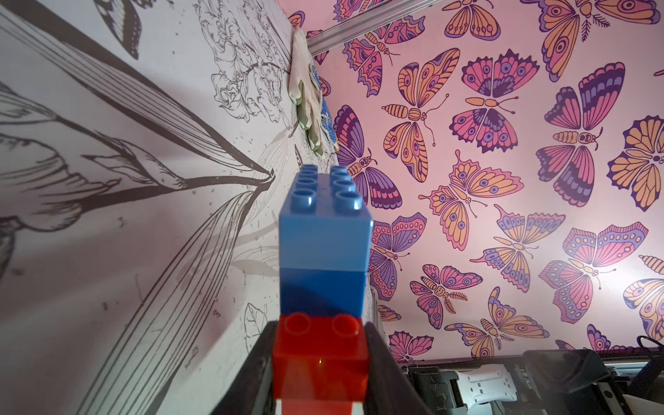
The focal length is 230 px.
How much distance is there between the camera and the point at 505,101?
60.3 cm

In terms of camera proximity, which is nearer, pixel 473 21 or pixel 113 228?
pixel 113 228

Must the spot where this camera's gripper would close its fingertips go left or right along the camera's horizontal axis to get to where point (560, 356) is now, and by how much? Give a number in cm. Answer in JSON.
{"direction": "right", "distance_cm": 27.0}

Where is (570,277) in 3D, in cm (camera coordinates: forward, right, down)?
(64.2, 68.8, 19.4)

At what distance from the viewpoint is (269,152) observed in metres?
0.250

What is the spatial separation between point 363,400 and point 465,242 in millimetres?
743

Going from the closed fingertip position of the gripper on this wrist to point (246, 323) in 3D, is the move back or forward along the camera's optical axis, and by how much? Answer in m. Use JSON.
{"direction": "forward", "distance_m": 0.061}

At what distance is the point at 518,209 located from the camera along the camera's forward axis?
642mm

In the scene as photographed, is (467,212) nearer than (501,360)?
No

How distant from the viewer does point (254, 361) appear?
0.235ft

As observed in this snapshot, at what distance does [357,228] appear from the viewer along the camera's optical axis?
0.080 meters

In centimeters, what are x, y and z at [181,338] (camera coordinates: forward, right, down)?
(11.0, -6.7, 6.0)

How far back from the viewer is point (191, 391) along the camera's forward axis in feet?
0.358

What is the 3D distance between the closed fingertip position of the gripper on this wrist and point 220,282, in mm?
78

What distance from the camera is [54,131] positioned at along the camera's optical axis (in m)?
0.083

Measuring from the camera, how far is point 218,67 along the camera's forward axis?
192mm

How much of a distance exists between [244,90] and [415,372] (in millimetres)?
552

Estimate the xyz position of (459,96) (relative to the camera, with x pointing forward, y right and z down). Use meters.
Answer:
(0.625, 0.370, -0.267)

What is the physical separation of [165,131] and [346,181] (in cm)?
10.4

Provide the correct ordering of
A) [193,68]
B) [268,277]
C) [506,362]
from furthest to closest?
[506,362], [268,277], [193,68]

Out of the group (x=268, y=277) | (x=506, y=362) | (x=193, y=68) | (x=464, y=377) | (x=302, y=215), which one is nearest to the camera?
(x=302, y=215)

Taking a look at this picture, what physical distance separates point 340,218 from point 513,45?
0.782 meters

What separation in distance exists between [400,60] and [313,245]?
2.344 ft

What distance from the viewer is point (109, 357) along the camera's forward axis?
83 millimetres

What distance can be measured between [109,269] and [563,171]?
2.886 ft

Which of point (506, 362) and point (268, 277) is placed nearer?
point (268, 277)

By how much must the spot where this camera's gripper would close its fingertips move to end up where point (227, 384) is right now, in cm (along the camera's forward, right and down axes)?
(3.5, -5.3, 4.5)
